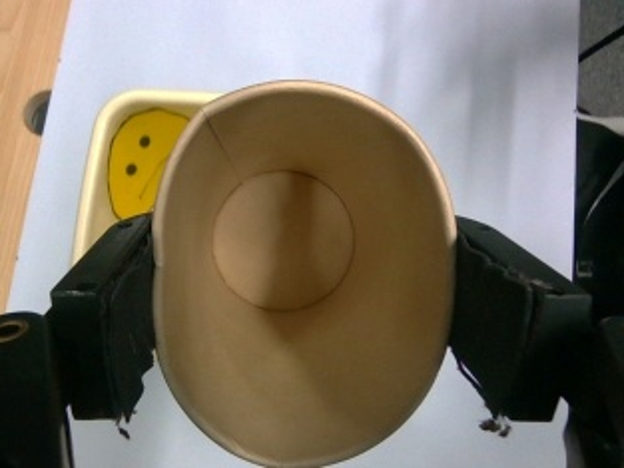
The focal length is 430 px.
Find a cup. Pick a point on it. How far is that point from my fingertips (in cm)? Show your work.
Where the fingertips would meet: at (296, 253), depth ≈ 11.2 cm
Cup: at (298, 259), depth ≈ 16.0 cm
Ahead = object depth - fingertip depth = 16.0 - 11.2 = 4.8 cm
Right of the fingertips ≈ 0.5 cm
Down from the fingertips ≈ 0.5 cm
Distance = sqrt(ahead^2 + right^2 + down^2) = sqrt(4.8^2 + 0.5^2 + 0.5^2) = 4.9 cm
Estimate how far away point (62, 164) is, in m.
0.42
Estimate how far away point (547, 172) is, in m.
0.39
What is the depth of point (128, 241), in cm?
8.4
